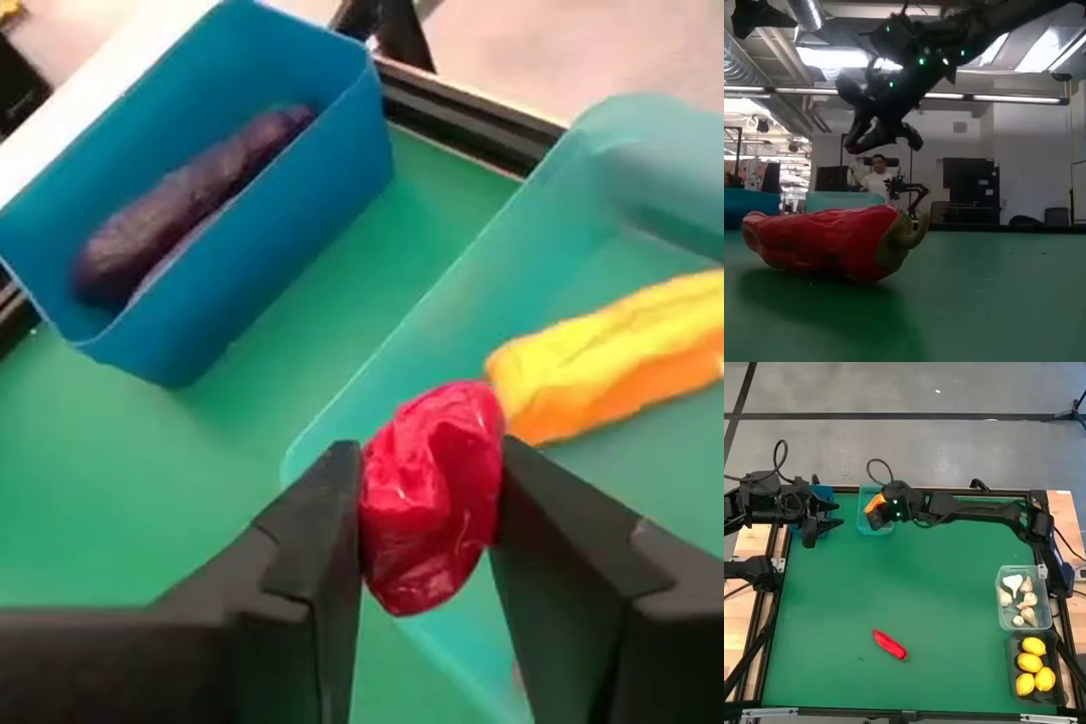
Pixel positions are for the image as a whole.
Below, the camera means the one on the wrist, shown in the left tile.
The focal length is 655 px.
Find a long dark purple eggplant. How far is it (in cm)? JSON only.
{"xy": [185, 193], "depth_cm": 34.2}
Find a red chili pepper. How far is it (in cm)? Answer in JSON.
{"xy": [429, 495], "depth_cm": 9.3}
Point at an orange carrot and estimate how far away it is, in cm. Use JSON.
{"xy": [670, 350], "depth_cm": 23.5}
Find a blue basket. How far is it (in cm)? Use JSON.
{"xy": [226, 264], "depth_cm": 30.6}
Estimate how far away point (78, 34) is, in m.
2.332
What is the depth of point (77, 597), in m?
0.307
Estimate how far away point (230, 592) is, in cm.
6.1
